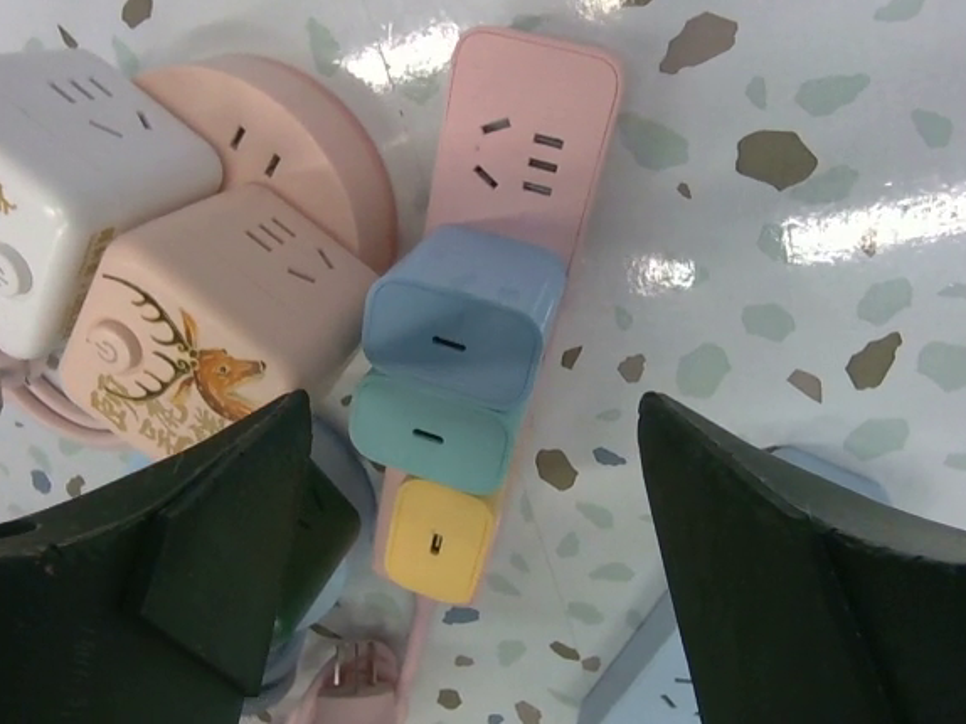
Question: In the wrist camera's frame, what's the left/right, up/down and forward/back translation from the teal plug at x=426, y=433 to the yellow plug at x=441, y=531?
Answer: Right 0.003 m; down 0.029 m; forward 0.013 m

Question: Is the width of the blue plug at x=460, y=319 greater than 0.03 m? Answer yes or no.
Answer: Yes

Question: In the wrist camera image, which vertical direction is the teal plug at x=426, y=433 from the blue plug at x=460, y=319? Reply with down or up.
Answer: Down

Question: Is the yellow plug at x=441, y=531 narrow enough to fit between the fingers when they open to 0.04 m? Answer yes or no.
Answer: Yes

